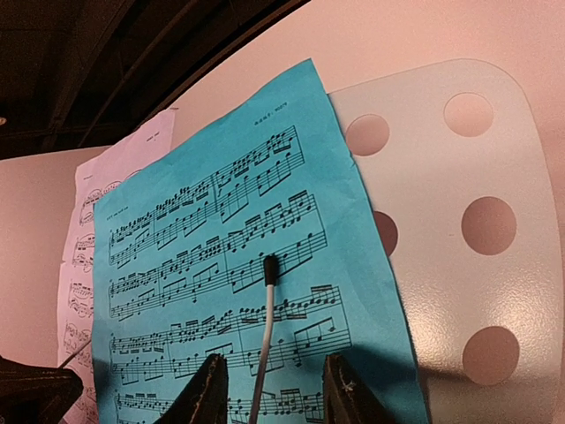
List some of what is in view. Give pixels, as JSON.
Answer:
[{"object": "white retaining wire", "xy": [268, 328]}]

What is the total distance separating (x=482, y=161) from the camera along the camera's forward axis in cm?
8.5

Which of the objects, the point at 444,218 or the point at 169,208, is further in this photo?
the point at 169,208

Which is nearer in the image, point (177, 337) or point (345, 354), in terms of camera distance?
point (345, 354)

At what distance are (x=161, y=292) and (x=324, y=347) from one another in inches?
4.04

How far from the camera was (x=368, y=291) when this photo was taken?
0.322ft

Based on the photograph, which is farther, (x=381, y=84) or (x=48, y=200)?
(x=48, y=200)

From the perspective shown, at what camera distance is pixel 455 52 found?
0.097m

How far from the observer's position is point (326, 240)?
0.113 m

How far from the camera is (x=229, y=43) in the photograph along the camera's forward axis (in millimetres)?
2301

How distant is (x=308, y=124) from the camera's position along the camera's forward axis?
0.436 feet

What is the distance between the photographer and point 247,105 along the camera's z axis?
16.1 cm

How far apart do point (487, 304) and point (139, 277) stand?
0.187 metres

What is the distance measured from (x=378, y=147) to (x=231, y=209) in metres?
0.075

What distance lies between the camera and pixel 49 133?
3.032 metres

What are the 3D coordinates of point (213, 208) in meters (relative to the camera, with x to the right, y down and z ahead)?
(-0.032, -0.002, 0.156)

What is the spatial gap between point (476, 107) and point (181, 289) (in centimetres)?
16.1

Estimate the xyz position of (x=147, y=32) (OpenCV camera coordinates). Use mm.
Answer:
(-1257, -1795, 2457)
